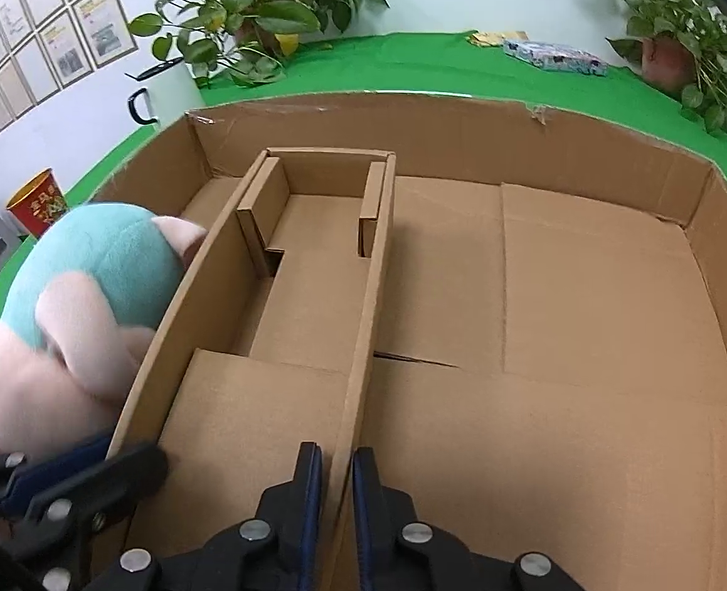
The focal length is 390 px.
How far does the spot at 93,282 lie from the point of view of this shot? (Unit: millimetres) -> 134 millimetres or so.
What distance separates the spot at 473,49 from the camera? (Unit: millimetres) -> Roughly 647 millimetres.
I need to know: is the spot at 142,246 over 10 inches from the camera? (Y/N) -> N
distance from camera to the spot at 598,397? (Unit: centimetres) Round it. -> The camera is 16 centimetres from the spot at 598,397.
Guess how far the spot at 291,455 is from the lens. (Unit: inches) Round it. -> 5 inches.
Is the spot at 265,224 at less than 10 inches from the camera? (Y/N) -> Y
